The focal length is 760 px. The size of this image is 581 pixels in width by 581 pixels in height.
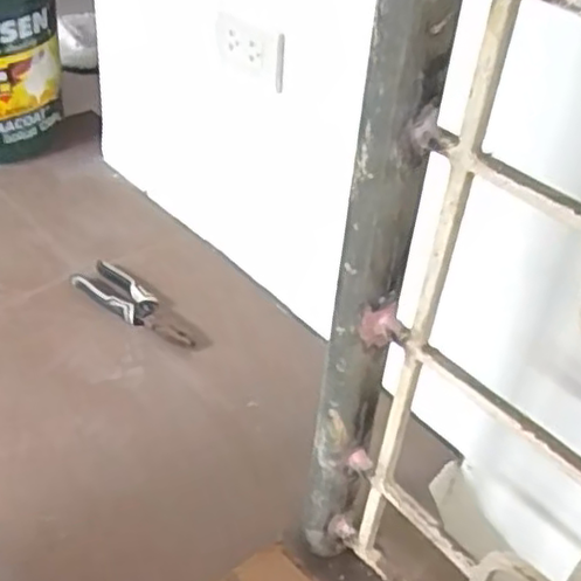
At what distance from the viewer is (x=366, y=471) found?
0.64 m

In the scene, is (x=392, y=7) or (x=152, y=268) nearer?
(x=392, y=7)

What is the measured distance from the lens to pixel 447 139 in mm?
439

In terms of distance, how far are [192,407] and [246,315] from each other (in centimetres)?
17.3

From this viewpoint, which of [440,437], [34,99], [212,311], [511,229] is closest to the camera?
[511,229]

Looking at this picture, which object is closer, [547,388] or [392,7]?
[392,7]

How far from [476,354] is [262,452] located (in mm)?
253

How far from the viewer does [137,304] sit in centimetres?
99.8

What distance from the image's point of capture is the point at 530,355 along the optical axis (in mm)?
728

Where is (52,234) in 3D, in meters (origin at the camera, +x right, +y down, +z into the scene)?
(-0.364, -0.086, 1.156)

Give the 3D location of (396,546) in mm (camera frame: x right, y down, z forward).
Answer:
(104, 251, 755)

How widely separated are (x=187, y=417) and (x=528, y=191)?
56.4cm

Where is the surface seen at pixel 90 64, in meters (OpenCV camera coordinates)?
(-0.422, -0.477, 1.599)

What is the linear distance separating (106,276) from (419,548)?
550mm

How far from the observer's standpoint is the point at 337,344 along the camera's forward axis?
576mm

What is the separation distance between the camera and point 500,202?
27.00 inches

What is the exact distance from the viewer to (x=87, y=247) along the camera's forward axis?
110.9 centimetres

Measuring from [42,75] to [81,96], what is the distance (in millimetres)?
337

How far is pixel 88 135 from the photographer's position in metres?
1.35

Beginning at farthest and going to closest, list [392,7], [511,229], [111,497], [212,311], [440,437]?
[212,311] → [440,437] → [111,497] → [511,229] → [392,7]

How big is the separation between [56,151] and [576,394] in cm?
97.6

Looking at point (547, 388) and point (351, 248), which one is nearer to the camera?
point (351, 248)

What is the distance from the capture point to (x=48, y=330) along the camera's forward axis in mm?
980
